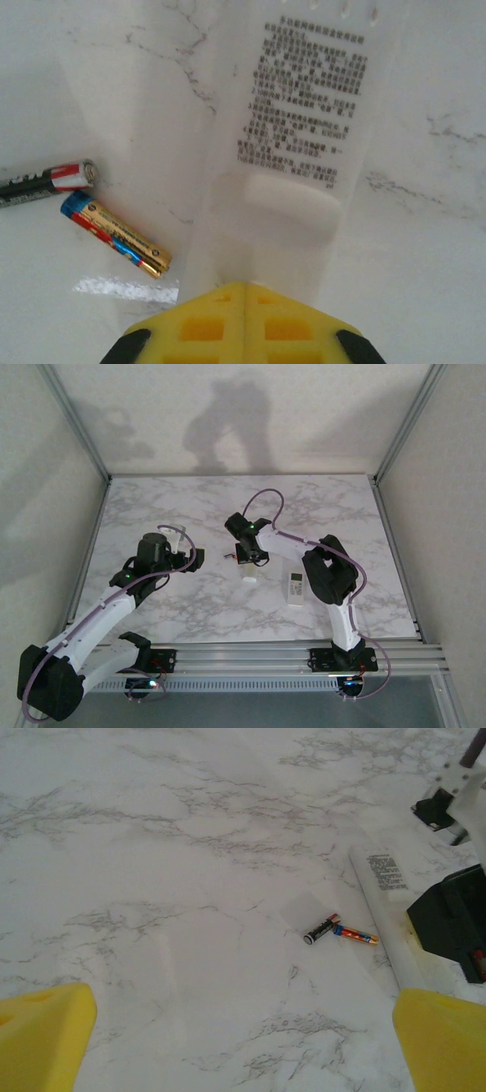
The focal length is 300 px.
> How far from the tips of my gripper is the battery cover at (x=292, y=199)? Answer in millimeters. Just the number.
35
